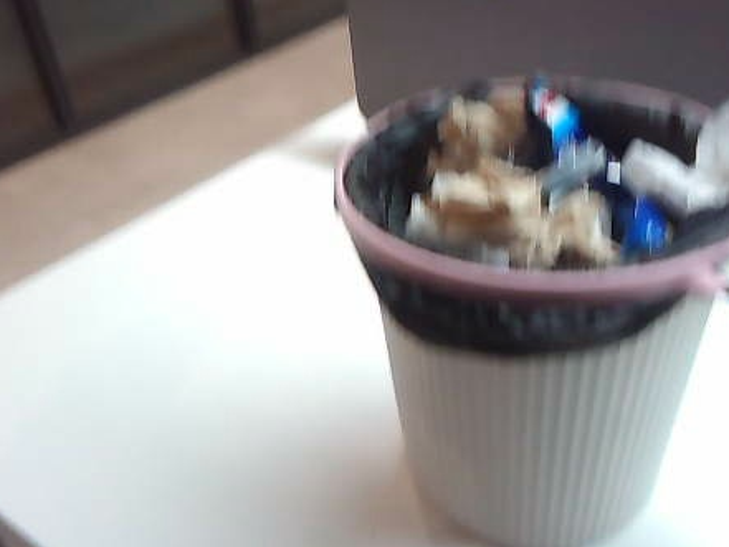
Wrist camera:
what is distance of the trash can at [554, 399] to the camera
Answer in a sentence.
Answer: From the lens, the trash can at [554, 399] is about 0.407 metres away.
What's the z-distance of the table at [167, 399] from the camera? Answer in a sentence.
Answer: The depth of the table at [167, 399] is 0.684 metres.
What depth would a depth sensor at the camera report for the spot at [630, 409]? Answer in a sentence.
Answer: The range from the camera to the spot at [630, 409] is 0.419 metres.
Guess how far the spot at [15, 405] is from the lens. Answer in a sentence.
Answer: The camera is separated from the spot at [15, 405] by 0.697 metres.
Along the viewing direction, how far away is the spot at [95, 194]? Answer in a sentence.
Answer: From the viewpoint of this photo, the spot at [95, 194] is 2.764 metres away.
Need depth of the spot at [676, 37] from the camera. Answer in a sentence.
Answer: The z-distance from the camera to the spot at [676, 37] is 0.759 metres.
